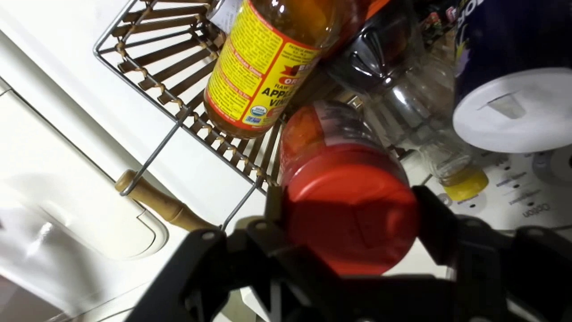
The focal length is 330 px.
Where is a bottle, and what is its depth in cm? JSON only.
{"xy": [284, 29], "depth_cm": 21.6}
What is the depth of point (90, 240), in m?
0.464
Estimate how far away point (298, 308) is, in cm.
8.6
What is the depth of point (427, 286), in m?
0.092
